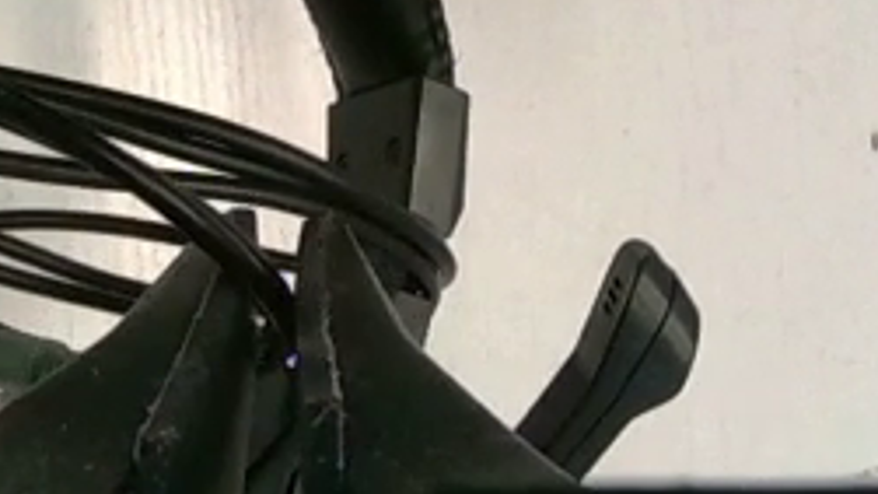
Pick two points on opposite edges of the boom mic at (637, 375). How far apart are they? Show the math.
Real size ≈ 1.4 cm
Opposite edges: (578, 342), (672, 395)
Size in pixels = sqrt((672 - 578)^2 + (395 - 342)^2) = 108 px
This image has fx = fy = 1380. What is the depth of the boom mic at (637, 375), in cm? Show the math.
Distance from the camera = focal length * real size / size in pixels = 1380 * 1.4 / 108 = 17.9 cm
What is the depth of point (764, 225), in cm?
44.4
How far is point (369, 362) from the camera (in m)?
0.102
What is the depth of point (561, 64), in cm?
40.5
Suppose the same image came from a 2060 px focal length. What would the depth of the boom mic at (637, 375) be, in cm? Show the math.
Distance from the camera = focal length * real size / size in pixels = 2060 * 1.4 / 108 = 26.7 cm
